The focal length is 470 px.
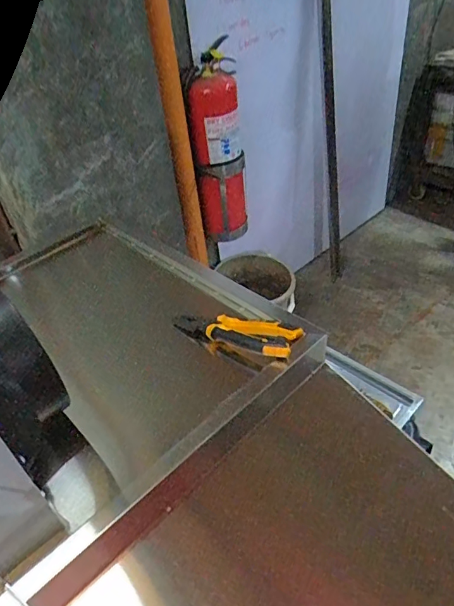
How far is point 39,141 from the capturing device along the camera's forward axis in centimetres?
101.3

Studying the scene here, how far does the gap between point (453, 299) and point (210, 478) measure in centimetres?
165.7

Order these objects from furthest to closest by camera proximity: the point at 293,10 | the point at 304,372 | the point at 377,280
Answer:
1. the point at 377,280
2. the point at 293,10
3. the point at 304,372

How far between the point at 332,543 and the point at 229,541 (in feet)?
0.38

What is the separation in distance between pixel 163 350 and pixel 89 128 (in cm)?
54.0

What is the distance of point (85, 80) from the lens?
101.9cm

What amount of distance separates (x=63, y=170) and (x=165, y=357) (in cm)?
49.2

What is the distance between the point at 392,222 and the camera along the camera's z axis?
2.29 m

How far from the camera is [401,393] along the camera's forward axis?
3.857ft

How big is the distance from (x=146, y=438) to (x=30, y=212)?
0.58 meters

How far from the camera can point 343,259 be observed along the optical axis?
6.892ft

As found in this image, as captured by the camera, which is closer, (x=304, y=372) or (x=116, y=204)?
(x=304, y=372)

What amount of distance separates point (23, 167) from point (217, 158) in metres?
0.61

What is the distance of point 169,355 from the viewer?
103.9 cm

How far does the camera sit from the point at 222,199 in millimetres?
1523

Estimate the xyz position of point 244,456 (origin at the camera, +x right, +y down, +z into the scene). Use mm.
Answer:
(21, 183, 559)

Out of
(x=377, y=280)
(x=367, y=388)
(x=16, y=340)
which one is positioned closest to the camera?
(x=16, y=340)

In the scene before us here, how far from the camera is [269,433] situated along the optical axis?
1.829ft

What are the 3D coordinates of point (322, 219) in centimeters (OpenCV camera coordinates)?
(42.2, -36.6, 206.7)

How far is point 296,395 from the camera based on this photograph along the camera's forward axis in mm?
557

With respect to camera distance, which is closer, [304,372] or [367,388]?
[304,372]

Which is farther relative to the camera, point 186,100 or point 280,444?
point 186,100

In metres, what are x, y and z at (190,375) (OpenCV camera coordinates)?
(-0.081, 0.161, 1.040)
